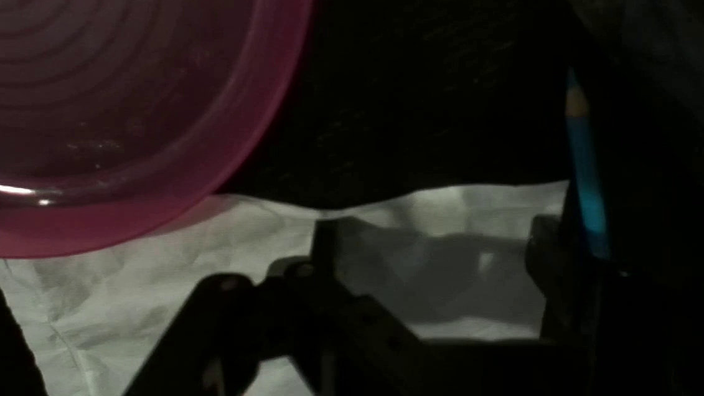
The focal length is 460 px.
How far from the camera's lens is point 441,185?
0.514 feet

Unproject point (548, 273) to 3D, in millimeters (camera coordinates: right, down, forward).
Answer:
(63, 24, 148)

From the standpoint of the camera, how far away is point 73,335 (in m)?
0.180

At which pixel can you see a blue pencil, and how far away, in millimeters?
(586, 173), 154 millimeters

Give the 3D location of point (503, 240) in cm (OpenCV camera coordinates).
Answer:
(5.6, 1.6, 16.8)

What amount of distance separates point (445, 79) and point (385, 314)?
0.079 m

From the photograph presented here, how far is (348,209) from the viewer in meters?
0.160

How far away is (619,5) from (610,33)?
0.63 inches

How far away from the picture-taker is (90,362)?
0.185 metres

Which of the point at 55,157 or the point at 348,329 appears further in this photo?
the point at 55,157

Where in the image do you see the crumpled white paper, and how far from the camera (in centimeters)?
(132, 298), 17.3 centimeters

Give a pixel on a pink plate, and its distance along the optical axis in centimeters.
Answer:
(281, 86), 13.1 centimeters

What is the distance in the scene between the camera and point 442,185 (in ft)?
0.515

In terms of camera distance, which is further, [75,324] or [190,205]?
[75,324]

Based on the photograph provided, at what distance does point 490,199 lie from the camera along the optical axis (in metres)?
0.160

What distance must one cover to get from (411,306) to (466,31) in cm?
10.3

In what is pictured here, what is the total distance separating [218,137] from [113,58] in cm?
3.8

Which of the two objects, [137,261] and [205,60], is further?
[137,261]

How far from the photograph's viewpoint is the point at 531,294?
180mm

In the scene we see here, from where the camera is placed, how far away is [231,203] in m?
0.157
